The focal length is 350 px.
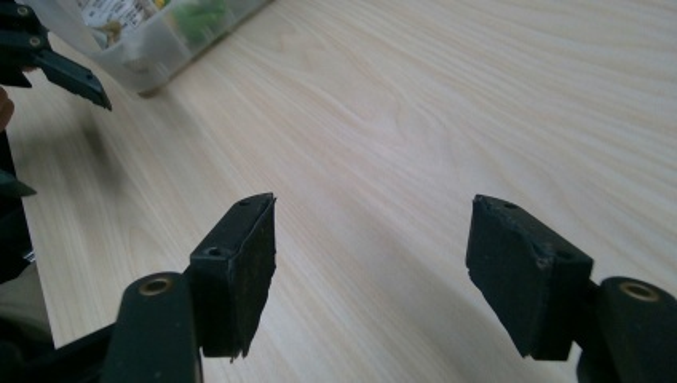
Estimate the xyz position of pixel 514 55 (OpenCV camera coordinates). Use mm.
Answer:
(112, -87, 219)

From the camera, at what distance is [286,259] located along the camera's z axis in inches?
7.55

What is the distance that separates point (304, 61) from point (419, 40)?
8.8 cm

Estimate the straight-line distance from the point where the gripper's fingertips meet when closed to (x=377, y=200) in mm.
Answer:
83

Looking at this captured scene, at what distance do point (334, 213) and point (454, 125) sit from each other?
88 mm

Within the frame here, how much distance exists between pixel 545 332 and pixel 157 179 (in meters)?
0.253

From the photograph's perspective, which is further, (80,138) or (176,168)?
(80,138)

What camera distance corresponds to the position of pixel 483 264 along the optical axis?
0.093 meters

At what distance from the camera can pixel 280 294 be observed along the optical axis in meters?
0.183

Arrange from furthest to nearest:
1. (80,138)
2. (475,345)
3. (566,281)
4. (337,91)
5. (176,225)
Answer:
(80,138)
(337,91)
(176,225)
(475,345)
(566,281)

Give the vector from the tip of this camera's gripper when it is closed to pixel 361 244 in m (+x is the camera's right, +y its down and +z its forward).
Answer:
(0.004, 0.022, 0.071)

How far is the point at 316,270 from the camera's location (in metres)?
0.183

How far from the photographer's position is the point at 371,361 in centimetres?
15.5

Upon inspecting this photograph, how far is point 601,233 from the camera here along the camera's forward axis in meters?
0.155

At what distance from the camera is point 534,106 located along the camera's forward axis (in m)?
0.197

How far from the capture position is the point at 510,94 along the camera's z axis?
205mm

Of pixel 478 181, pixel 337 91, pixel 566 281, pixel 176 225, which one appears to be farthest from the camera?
pixel 337 91

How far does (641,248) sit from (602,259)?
0.63 inches

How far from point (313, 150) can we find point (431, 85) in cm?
8.8

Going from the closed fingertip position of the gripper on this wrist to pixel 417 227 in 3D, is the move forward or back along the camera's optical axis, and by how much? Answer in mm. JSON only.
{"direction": "forward", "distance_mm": 68}

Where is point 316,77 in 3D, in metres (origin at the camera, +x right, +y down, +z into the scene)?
(-0.016, -0.085, 0.259)

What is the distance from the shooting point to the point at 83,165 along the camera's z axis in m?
0.282

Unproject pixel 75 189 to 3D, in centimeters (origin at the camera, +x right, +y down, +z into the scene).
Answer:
(-20.5, -0.2, 27.0)

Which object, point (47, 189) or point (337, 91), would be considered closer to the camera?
point (337, 91)

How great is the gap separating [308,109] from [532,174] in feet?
0.480

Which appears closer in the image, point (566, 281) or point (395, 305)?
point (566, 281)

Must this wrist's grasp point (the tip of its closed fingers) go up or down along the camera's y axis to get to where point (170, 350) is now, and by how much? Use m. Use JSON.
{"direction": "down", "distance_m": 0.017}
